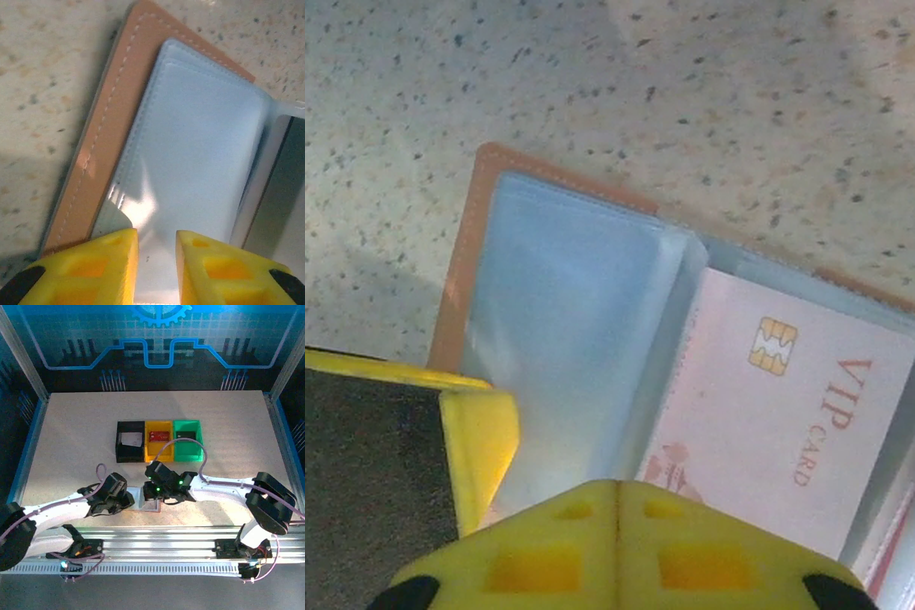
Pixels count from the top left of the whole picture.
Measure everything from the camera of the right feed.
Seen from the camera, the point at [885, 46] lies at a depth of 0.131 meters.
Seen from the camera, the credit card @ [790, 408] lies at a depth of 0.138 meters.
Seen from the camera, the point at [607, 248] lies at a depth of 0.163 meters.
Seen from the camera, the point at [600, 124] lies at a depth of 0.166 meters.
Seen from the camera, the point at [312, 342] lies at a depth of 0.228 meters.
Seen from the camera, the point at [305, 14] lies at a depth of 0.224 meters.
